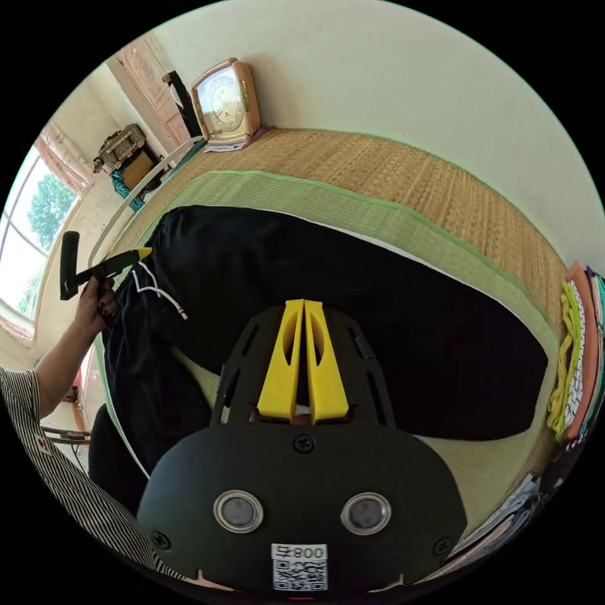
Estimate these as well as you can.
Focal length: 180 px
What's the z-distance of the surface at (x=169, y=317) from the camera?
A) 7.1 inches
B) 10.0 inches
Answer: B
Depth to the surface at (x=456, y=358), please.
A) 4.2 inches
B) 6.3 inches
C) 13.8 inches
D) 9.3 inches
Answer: B
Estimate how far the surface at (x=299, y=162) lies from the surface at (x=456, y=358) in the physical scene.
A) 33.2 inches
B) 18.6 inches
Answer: B
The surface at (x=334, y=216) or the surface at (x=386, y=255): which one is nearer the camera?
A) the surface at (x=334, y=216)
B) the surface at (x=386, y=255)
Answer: B
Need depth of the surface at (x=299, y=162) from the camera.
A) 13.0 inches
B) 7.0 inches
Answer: A
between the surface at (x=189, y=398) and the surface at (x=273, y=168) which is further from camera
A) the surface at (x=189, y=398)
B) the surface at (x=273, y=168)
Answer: B
